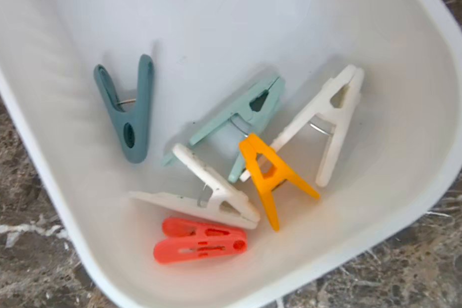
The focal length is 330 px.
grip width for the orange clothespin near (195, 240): 0.02 meters
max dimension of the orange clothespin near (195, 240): 0.04 meters
